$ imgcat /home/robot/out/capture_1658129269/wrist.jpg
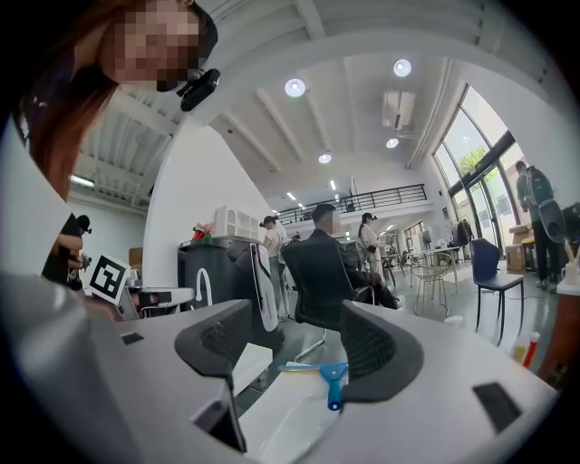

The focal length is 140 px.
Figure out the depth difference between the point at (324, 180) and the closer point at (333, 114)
~2.24 m.
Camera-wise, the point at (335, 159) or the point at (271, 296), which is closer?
The point at (271, 296).
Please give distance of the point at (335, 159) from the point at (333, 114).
~2.24 m.
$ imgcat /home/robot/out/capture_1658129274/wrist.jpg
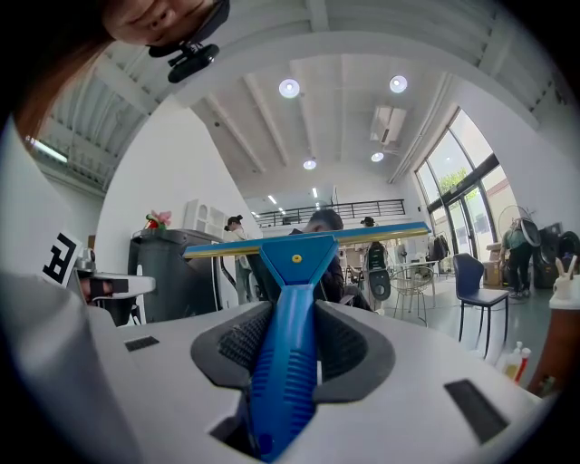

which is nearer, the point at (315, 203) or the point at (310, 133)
The point at (310, 133).
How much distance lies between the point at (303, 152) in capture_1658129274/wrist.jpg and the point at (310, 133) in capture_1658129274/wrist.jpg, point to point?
~1.23 m.
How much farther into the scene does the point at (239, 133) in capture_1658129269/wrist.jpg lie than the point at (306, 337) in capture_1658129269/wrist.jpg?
~3.31 m.
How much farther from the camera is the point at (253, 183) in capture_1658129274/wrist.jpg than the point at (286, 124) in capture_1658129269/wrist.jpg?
2.10 m.
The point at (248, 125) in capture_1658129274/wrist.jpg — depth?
~4.54 m.
